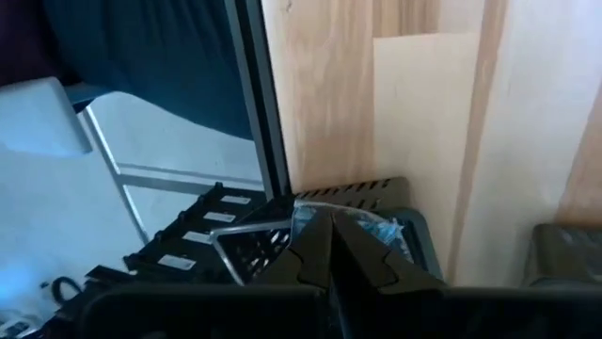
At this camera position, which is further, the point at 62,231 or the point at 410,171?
the point at 62,231

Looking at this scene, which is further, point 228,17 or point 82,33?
point 82,33

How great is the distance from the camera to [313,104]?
0.533 feet

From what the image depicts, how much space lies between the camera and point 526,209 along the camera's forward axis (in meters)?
0.149

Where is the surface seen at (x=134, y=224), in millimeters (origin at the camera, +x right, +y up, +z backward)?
(-974, -312, -1766)

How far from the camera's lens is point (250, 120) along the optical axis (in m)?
0.182

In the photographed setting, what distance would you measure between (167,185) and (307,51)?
1.500m

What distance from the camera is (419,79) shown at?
13.8 cm

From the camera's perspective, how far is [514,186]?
146 millimetres

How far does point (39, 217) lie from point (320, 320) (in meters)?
2.821

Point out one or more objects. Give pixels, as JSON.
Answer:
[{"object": "black bin", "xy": [282, 240]}]

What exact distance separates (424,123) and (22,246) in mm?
3441

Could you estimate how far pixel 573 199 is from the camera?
0.456ft

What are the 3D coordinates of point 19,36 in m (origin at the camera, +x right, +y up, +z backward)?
(-0.338, 0.161, -0.363)

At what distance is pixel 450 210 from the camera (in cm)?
16.4

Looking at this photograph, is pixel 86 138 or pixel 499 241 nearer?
pixel 499 241

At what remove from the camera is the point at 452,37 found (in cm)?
12.5

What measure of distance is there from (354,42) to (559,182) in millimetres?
113
